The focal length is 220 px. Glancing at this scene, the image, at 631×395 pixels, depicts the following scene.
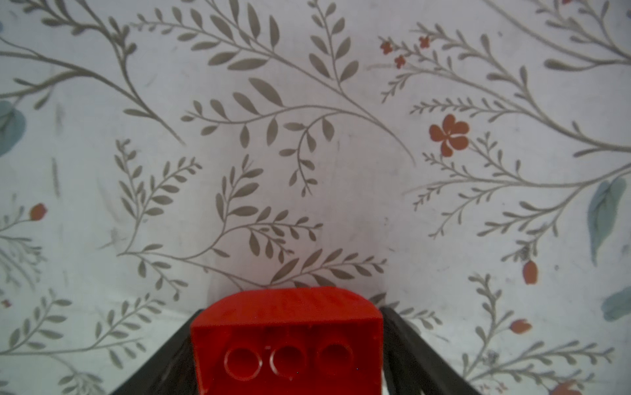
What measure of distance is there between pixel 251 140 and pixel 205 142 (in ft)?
0.059

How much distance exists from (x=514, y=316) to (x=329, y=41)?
0.415ft

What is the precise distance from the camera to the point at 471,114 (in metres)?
0.081

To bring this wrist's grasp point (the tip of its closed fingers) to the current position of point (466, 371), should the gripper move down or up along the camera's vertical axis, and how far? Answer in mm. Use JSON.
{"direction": "down", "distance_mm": 20}

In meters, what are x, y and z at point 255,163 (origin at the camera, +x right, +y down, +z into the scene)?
(-0.018, -0.012, 0.086)

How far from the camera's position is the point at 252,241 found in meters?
0.090

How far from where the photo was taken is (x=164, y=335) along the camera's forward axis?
0.097m

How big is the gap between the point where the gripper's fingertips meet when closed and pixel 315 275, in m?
0.021

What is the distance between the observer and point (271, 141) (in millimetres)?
85

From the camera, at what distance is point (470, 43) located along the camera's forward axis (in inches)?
3.08

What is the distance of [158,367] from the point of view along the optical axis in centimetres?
6.4

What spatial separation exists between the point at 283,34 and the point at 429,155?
0.068 m

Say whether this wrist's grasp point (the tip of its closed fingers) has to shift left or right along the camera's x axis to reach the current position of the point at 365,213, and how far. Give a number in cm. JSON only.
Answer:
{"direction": "right", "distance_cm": 2.6}

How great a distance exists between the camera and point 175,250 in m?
0.092

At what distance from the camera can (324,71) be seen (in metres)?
0.081

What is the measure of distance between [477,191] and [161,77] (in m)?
0.127

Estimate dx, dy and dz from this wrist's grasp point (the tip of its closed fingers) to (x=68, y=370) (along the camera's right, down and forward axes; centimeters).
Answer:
(-10.7, 2.6, 0.7)

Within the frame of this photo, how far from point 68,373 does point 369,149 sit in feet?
0.541

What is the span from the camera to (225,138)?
85 mm

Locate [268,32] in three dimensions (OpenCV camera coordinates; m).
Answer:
(-0.011, -0.055, 0.080)

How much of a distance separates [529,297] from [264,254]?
4.32 inches

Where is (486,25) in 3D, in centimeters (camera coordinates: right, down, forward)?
(6.6, -5.6, 7.7)
